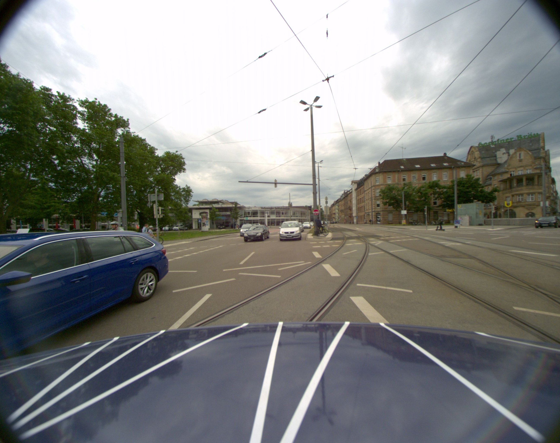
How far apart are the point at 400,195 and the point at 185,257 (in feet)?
162

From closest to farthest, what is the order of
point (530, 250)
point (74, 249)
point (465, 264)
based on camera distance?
point (74, 249) < point (465, 264) < point (530, 250)

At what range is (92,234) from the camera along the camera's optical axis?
2824 centimetres

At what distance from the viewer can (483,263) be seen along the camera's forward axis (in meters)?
7.24

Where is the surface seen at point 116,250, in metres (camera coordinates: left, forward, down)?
(3.03, 3.62, 0.49)

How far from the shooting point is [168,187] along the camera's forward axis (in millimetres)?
35285

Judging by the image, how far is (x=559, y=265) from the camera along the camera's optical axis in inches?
262

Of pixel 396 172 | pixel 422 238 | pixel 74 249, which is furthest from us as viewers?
pixel 396 172

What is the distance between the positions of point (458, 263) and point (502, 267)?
1.09 metres

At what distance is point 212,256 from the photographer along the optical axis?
33.5ft

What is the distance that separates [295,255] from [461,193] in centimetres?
5436

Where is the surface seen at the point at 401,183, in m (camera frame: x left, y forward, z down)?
(-34.41, 56.05, -11.33)

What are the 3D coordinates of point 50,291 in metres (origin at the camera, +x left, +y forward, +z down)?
(2.87, 2.45, 0.84)

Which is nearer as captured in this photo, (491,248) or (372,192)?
(491,248)

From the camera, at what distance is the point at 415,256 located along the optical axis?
8703 mm

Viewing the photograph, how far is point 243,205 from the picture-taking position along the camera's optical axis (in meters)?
63.1

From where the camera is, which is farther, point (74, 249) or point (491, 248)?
point (491, 248)

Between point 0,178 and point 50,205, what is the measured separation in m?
14.6

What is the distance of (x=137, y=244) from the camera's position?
13.6 feet

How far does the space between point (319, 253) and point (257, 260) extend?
3.37 metres

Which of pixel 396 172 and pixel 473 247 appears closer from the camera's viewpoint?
pixel 473 247

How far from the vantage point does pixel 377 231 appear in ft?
90.1

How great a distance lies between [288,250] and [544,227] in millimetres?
38853
